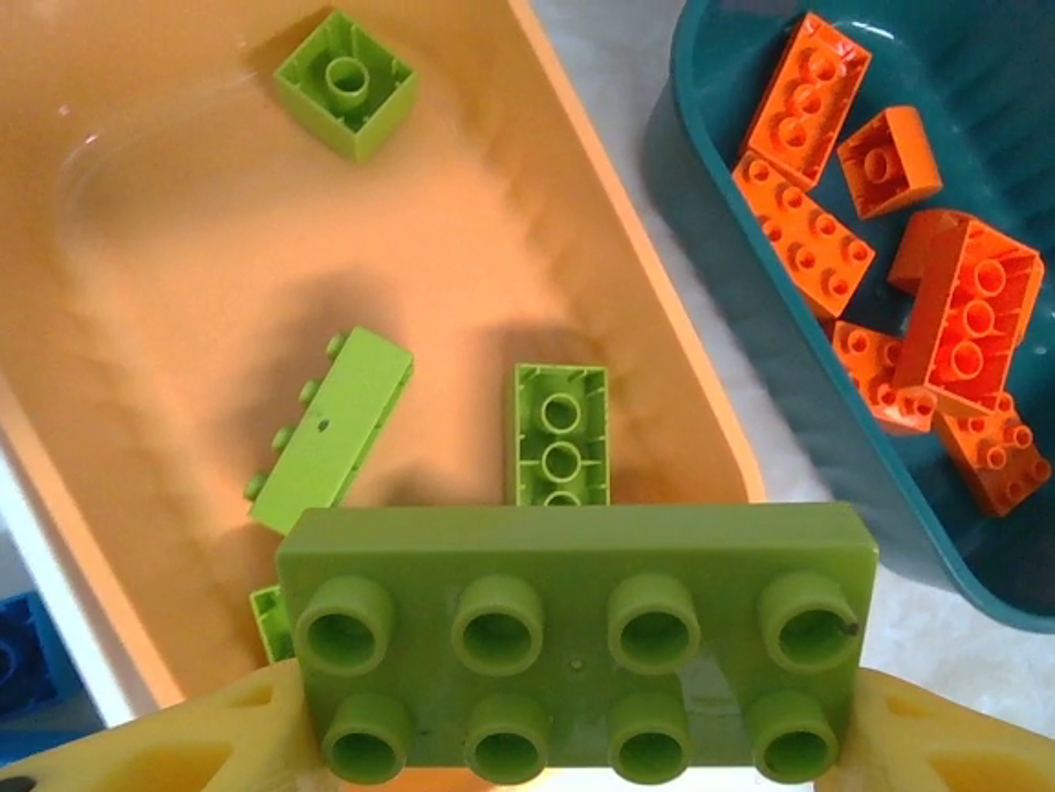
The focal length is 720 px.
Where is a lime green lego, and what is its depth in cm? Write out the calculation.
Pixel: (641, 640)
Opposite edges: (296, 647), (860, 642)
Apparent size = sqrt((860 - 296)^2 + (647 - 642)^2) = 564 px
Real size ≈ 6.0 cm
Depth = focal length * real size / apparent size = 720 * 6.0 / 564 = 7.7 cm
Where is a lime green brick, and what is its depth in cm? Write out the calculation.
Pixel: (352, 402)
Opposite edges: (274, 528), (381, 340)
Apparent size = sqrt((381 - 274)^2 + (528 - 340)^2) = 216 px
Real size ≈ 6.2 cm
Depth = focal length * real size / apparent size = 720 * 6.2 / 216 = 20.7 cm
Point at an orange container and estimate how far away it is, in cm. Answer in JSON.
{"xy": [189, 242], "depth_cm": 23.1}
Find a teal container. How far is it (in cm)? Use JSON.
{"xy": [1052, 147], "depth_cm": 28.0}
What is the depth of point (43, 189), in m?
0.208
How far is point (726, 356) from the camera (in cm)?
27.6
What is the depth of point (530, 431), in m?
0.242
